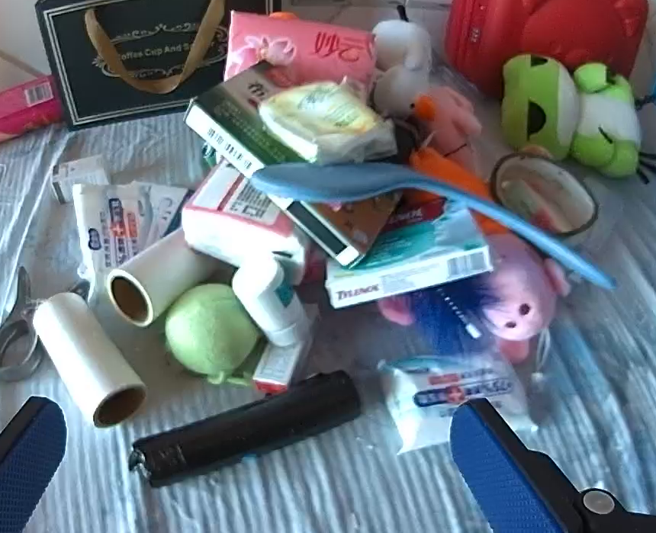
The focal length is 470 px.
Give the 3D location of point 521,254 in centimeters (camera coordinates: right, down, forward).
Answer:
(14.3, -0.9, 32.7)

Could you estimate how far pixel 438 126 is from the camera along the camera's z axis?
1.376 ft

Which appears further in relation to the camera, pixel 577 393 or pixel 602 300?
pixel 602 300

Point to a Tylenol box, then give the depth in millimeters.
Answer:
(410, 273), 296 millimeters

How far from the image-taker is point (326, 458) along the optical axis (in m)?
0.30

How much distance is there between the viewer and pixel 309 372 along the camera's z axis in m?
0.34

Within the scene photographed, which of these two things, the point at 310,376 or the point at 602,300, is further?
the point at 602,300

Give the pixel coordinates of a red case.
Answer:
(544,2)

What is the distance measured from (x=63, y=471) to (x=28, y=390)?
7.7cm

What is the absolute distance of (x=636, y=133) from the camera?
1.675 ft

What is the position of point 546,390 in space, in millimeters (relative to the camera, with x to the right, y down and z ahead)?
(181, 99, 347)

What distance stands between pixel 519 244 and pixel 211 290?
0.23 metres

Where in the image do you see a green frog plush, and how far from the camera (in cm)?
[574, 113], 50.5 cm

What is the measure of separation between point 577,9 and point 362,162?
496 mm

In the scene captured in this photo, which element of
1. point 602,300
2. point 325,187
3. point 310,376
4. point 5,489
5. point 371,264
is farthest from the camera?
point 602,300

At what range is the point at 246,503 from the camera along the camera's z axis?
27.6cm

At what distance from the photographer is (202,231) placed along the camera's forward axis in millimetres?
313

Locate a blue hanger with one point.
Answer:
(345,183)

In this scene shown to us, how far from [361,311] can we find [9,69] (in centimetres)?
61.9

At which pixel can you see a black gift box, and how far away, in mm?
[155,40], 469 mm

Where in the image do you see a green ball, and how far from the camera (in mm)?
[210,329], 305 mm

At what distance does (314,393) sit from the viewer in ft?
1.00

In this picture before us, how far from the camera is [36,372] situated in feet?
1.03
